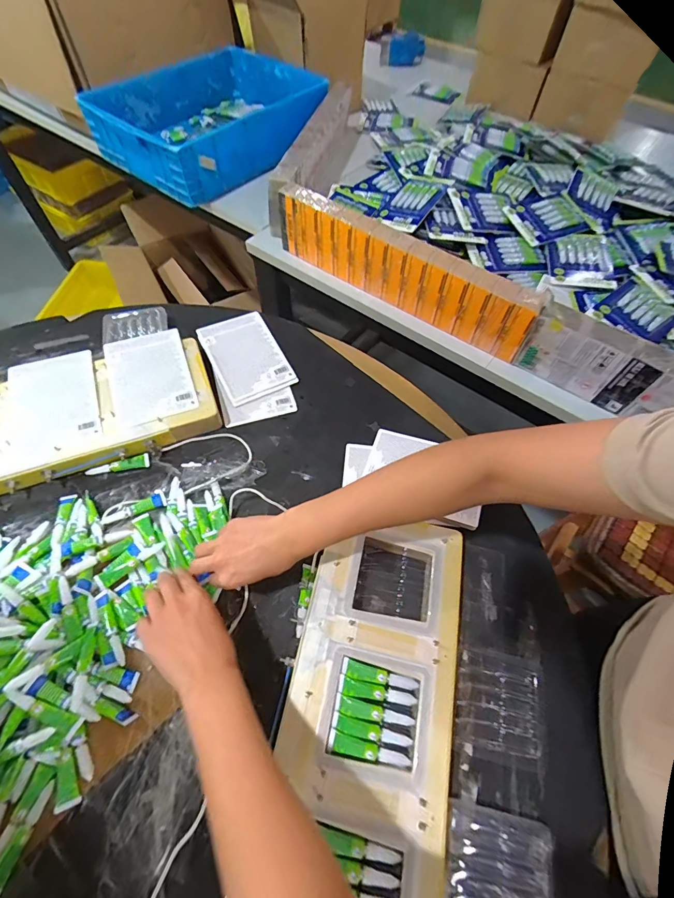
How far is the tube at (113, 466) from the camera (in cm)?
55.2
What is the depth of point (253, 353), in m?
0.663
